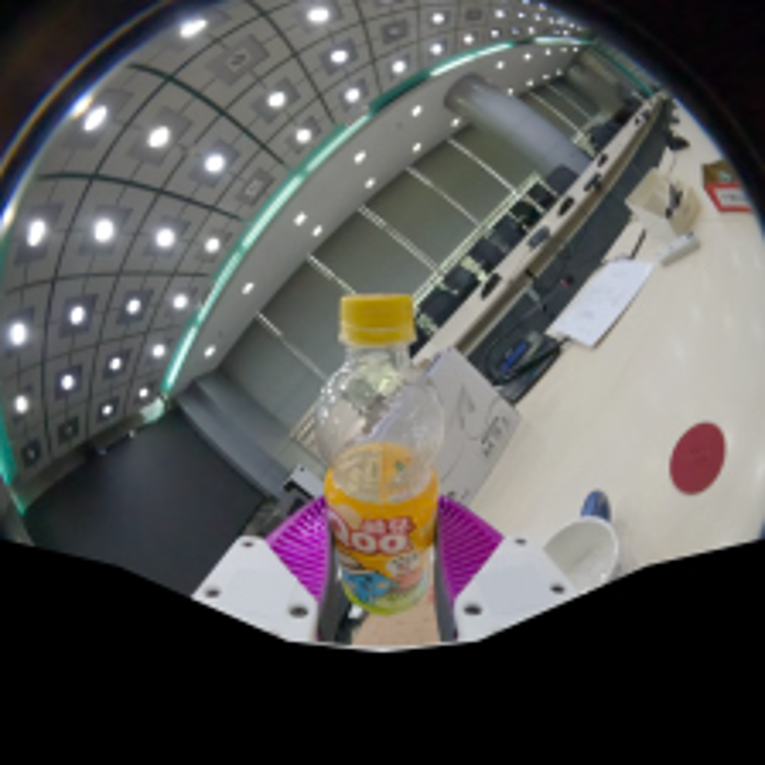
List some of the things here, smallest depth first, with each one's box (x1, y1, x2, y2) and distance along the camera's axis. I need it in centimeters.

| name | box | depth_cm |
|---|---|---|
| white cup | [543, 516, 618, 594] | 21.2 |
| white paper sheet | [550, 260, 652, 348] | 51.9 |
| white cardboard box | [427, 348, 519, 505] | 53.9 |
| black office chair | [546, 164, 577, 195] | 240.2 |
| black office chair | [420, 287, 461, 328] | 424.8 |
| black office chair | [468, 239, 505, 273] | 457.2 |
| black office chair | [529, 184, 557, 212] | 459.7 |
| black office chair | [495, 215, 526, 253] | 460.0 |
| black office chair | [512, 201, 543, 229] | 468.6 |
| black office chair | [444, 266, 478, 304] | 478.2 |

